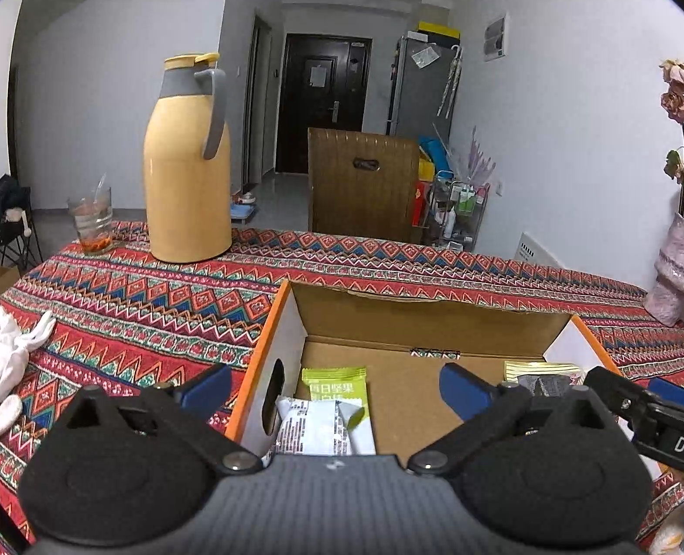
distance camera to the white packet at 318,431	185 mm
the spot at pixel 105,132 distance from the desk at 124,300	2983 mm
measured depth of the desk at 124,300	351 mm
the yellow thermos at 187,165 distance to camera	391 mm
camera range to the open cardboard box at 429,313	313 mm
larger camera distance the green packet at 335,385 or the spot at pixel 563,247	the spot at pixel 563,247
